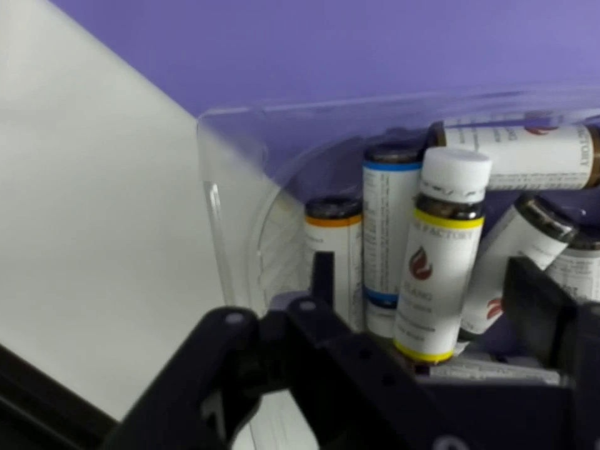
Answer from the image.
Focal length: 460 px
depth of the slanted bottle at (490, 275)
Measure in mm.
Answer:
165 mm
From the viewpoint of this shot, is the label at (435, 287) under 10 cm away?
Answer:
no
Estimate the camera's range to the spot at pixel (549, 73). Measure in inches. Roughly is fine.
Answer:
7 in
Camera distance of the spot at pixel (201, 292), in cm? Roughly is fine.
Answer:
22 cm
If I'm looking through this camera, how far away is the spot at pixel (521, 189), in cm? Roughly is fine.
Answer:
16 cm
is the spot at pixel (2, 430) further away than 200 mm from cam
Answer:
yes
